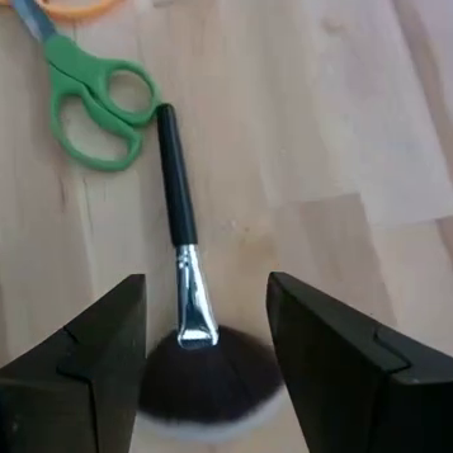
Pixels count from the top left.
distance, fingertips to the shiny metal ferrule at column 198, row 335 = 0.08m
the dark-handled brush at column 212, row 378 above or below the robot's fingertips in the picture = below
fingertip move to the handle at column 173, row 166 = left: 0.01m; up: 0.01m; forward: 0.10m
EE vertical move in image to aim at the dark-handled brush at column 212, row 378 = down
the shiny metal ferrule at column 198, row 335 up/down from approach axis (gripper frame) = down: 0.05m
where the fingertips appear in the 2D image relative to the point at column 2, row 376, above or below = above
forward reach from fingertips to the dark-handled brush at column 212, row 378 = 0.05m
